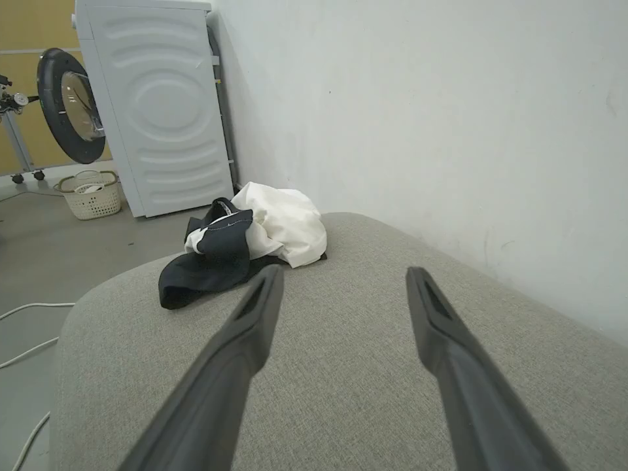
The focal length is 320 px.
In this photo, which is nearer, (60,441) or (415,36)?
(60,441)

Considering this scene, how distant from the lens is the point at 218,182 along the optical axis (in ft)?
5.614

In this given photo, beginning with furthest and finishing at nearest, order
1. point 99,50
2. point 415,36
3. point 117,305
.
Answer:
1. point 99,50
2. point 415,36
3. point 117,305

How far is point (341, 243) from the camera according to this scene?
511 millimetres

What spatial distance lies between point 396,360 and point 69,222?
1.903 metres

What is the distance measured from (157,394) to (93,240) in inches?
56.42

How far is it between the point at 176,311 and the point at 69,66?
1515 millimetres

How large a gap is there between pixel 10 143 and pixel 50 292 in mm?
1633

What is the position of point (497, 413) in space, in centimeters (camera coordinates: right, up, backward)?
(3.5, -3.4, -5.8)

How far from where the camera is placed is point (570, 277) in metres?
0.437

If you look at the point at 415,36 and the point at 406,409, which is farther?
the point at 415,36

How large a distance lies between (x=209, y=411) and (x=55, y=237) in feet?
6.029

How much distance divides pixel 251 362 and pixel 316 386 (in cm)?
21.0

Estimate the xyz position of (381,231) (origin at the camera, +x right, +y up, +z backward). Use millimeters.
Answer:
(120, 6, -569)

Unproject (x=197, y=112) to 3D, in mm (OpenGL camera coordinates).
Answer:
(-530, 559, -1516)

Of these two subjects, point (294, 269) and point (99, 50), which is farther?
point (99, 50)

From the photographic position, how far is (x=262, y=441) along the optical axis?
0.783 ft

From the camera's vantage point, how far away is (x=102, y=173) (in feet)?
5.972

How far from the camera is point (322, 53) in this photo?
82.4cm

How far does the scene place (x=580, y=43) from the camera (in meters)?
0.353

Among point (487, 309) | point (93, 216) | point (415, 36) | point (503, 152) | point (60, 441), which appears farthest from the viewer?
point (93, 216)

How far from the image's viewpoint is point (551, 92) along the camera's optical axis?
0.398 meters

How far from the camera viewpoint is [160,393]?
0.294m
